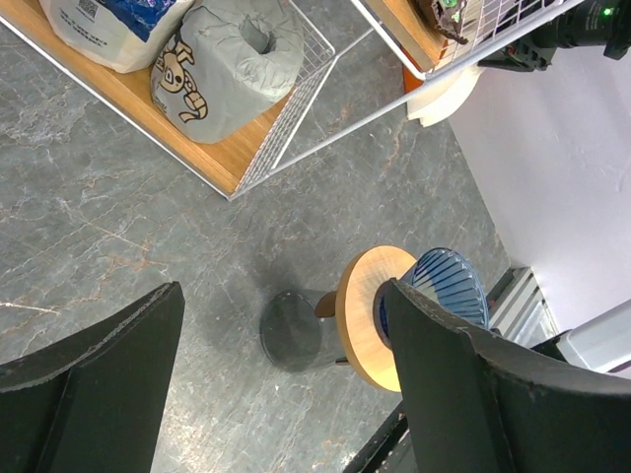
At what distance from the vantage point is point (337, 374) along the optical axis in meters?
0.489

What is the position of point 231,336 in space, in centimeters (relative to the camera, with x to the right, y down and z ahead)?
(-8.3, 9.8, 41.2)

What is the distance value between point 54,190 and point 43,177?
13 millimetres

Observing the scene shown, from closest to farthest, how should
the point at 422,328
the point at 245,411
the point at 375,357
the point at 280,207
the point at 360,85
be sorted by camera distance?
the point at 422,328, the point at 375,357, the point at 245,411, the point at 280,207, the point at 360,85

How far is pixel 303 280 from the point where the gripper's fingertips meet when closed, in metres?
0.339

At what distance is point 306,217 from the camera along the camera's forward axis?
1.678ft

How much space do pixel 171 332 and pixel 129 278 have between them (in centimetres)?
25.9

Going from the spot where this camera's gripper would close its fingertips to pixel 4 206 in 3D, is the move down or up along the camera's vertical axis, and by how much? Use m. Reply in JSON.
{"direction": "up", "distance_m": 0.042}

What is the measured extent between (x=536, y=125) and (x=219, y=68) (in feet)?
2.071

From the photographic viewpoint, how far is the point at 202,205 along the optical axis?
0.423 m

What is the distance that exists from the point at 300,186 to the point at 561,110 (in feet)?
1.632

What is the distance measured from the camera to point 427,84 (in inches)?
10.56

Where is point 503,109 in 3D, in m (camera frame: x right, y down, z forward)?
(0.335, -0.228, 0.784)

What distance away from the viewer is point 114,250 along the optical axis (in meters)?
0.358

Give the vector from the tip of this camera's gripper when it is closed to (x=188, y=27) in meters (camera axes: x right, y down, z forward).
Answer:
(-0.087, -0.182, 0.175)

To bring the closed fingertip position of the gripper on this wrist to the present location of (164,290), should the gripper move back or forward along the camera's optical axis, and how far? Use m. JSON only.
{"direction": "back", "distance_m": 0.019}

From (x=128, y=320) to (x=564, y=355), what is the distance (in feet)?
1.931

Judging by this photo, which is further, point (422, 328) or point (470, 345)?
point (422, 328)

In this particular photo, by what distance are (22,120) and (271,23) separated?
22.3 centimetres

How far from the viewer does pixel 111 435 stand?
0.282 ft

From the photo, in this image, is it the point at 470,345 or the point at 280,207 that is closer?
the point at 470,345

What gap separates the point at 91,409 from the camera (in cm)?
7.6

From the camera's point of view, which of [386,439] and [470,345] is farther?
[386,439]

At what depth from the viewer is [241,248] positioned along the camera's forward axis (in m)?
0.441

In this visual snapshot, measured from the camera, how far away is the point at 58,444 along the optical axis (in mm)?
66

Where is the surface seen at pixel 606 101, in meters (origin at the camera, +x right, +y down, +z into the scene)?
(0.450, -0.209, 0.685)

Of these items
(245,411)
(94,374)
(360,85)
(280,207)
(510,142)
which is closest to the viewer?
(94,374)
